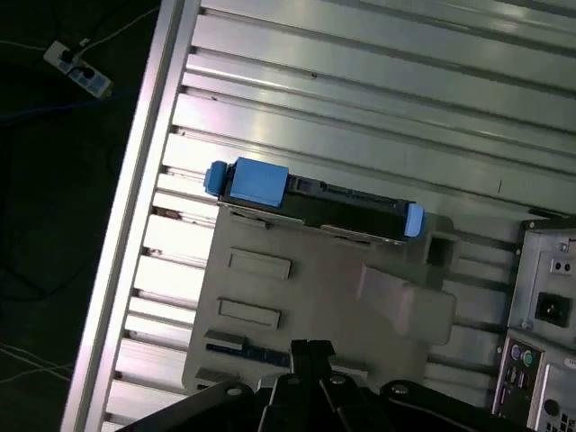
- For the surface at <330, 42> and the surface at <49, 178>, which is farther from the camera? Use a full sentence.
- As for the surface at <330, 42> and the surface at <49, 178>, the farther away is the surface at <49, 178>.
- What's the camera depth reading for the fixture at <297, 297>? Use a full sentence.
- The fixture at <297, 297> sits 327 mm from the camera.
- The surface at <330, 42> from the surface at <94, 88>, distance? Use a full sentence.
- From the surface at <330, 42> to the surface at <94, 88> it is 1069 mm.
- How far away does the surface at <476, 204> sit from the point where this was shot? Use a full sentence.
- The camera depth at the surface at <476, 204> is 339 mm.
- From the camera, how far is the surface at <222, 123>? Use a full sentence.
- From the lens, the surface at <222, 123> is about 342 mm away.
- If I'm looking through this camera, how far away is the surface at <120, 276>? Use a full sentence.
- The surface at <120, 276> is at a depth of 341 mm.
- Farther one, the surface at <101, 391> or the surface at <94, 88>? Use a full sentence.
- In this photo, of the surface at <101, 391> and the surface at <94, 88>, the more distant one is the surface at <94, 88>.
